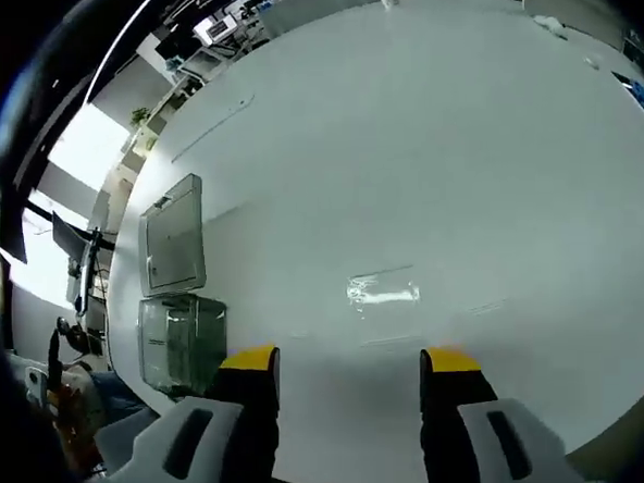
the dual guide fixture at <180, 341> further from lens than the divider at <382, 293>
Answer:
Yes
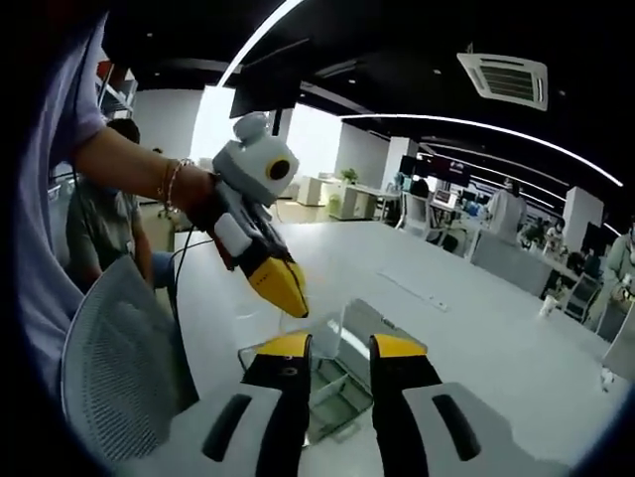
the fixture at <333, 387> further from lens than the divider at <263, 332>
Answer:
No
